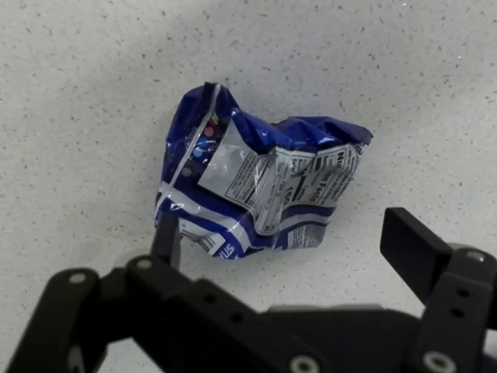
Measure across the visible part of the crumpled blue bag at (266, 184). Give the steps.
Real size ≈ 10.3 cm
Endpoints: (164, 155), (336, 205)
Apparent size = √((336 − 164)² + (205 − 155)²) = 179 px
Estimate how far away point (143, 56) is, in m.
0.218
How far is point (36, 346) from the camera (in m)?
0.084
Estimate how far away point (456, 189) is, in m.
0.274
